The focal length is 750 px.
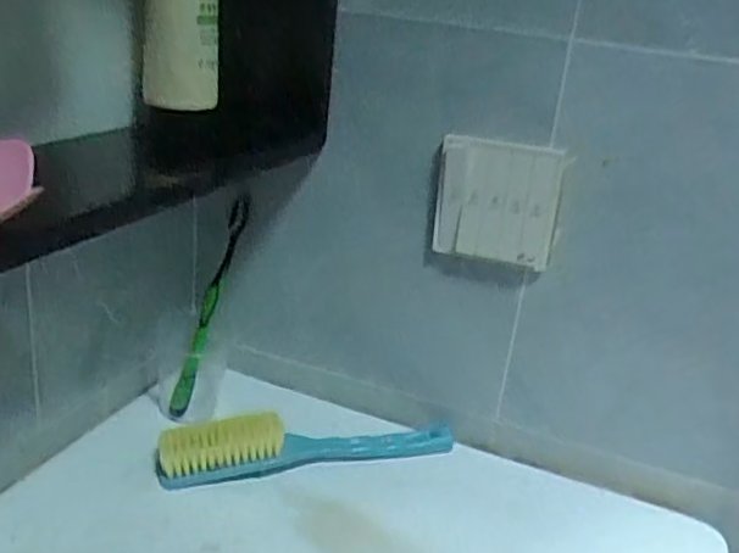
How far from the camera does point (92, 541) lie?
498 mm

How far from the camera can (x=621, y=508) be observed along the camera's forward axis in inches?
22.24

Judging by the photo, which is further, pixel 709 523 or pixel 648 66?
pixel 709 523

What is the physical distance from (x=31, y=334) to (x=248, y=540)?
7.91 inches

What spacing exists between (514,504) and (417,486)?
0.240ft

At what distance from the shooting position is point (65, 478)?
535mm

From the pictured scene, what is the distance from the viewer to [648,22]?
476 millimetres

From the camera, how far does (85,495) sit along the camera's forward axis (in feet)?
1.736

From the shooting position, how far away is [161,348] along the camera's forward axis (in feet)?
2.031

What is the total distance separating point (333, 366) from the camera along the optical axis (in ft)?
2.129

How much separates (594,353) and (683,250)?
0.101 metres

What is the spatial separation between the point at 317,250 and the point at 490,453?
227mm

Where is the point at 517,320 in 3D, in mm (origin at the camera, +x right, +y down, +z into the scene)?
(113, 34, 575)

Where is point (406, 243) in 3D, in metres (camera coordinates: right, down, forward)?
(0.032, -0.029, 0.655)

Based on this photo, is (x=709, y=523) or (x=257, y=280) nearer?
(x=709, y=523)

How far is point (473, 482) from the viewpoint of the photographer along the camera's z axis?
0.584 metres

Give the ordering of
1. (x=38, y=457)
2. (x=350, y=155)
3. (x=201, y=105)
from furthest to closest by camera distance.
1. (x=350, y=155)
2. (x=38, y=457)
3. (x=201, y=105)

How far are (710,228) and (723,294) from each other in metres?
0.049

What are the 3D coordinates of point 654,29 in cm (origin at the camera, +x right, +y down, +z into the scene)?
(18.0, -15.6, 47.5)

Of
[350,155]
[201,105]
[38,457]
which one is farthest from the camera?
[350,155]

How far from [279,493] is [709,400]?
32.0 cm

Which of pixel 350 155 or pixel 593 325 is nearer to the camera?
pixel 593 325

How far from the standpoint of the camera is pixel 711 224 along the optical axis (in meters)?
0.498
